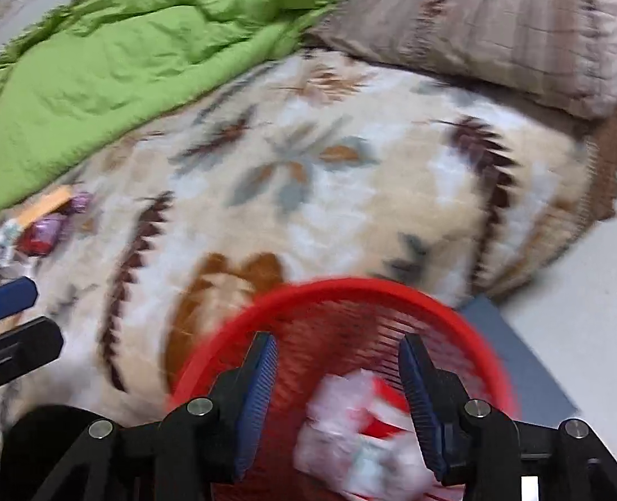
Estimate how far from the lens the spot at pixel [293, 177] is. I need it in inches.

13.2 inches.

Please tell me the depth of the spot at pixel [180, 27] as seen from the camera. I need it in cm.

64.2 centimeters.

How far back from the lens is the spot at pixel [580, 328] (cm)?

52.1 centimeters.

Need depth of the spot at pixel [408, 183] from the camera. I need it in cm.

29.4 centimeters.

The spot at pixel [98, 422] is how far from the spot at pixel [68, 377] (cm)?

26.6 centimeters.

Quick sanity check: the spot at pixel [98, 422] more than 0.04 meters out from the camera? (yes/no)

Yes.

